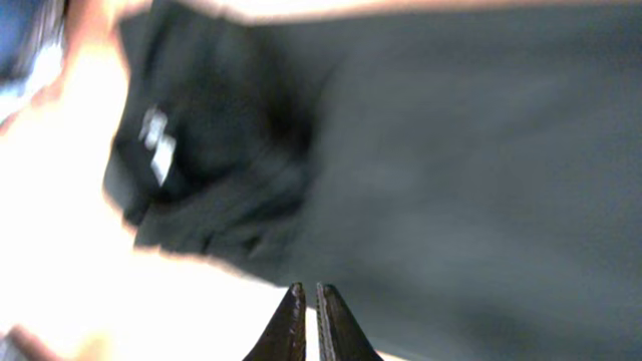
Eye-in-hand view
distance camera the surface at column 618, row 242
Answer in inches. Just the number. 4.8
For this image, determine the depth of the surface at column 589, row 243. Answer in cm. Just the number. 12.6
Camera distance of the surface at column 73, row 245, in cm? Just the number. 36.5
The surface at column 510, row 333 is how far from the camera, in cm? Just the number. 14.0
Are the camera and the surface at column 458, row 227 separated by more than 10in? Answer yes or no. no
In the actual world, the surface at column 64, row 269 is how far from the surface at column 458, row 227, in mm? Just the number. 441
